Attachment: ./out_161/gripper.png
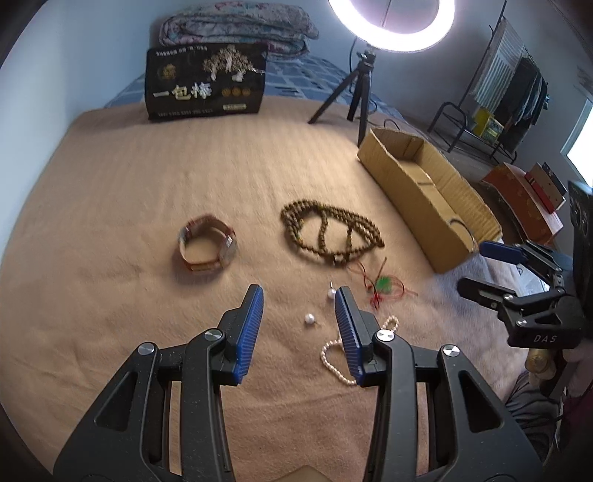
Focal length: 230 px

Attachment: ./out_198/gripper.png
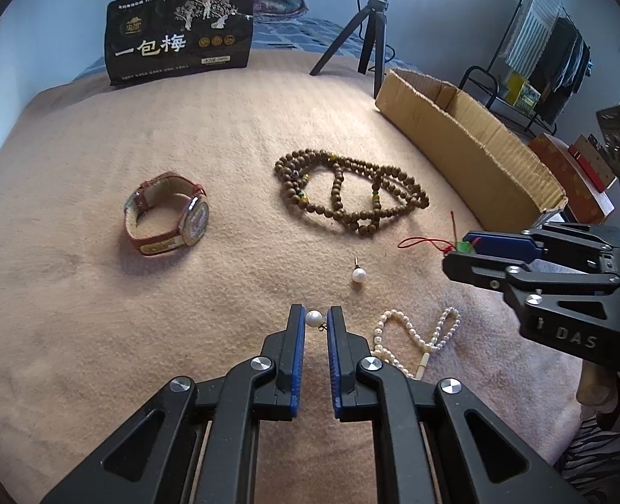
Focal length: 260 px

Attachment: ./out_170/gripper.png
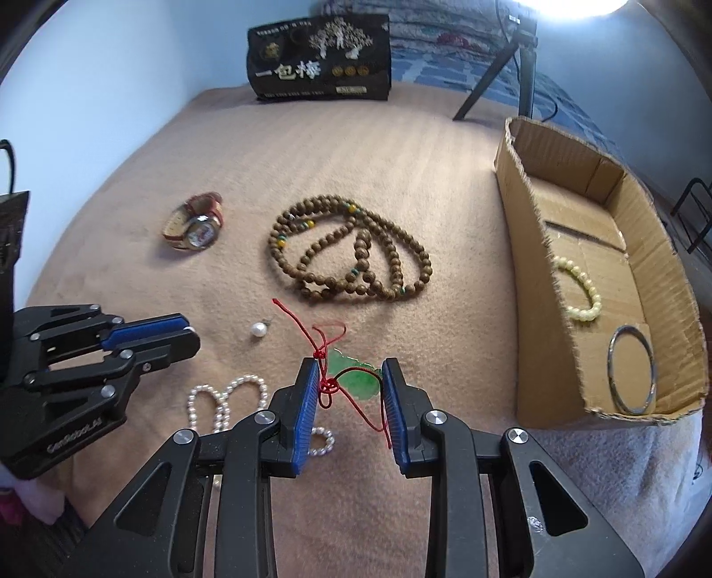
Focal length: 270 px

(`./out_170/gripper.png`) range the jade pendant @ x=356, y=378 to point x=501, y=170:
21.6 cm
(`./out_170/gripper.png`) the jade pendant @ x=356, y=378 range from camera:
14.7 cm
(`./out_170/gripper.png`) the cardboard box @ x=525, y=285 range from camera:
14.3 cm
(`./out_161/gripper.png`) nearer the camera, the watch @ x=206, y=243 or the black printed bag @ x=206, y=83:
the watch
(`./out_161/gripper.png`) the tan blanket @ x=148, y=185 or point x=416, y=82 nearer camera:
the tan blanket @ x=148, y=185
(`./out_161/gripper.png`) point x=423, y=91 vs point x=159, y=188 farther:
point x=423, y=91
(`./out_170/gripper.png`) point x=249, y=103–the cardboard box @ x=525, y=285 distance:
52.0 cm
